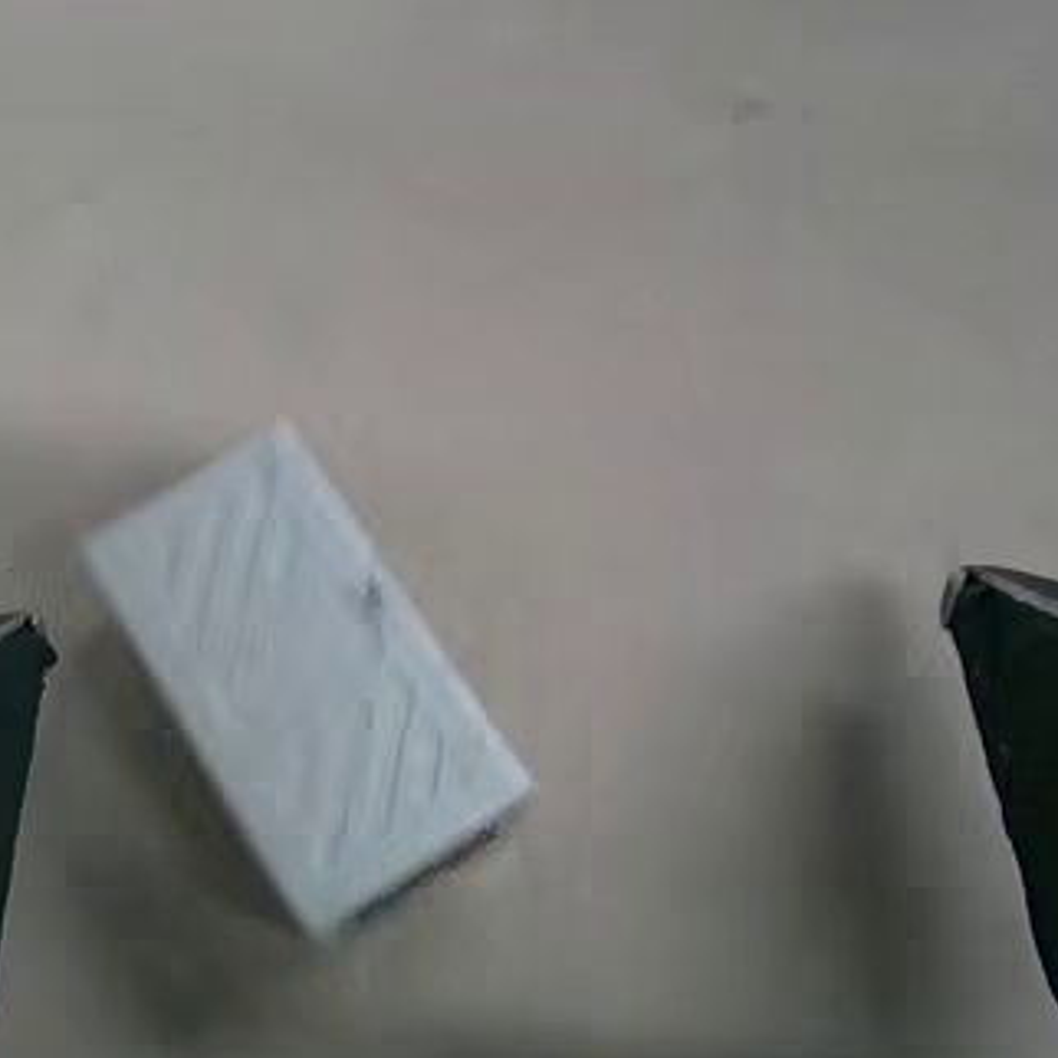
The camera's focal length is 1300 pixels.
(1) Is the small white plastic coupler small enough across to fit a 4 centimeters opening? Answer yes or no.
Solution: yes
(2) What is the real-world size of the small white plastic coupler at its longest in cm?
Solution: 3.4 centimeters
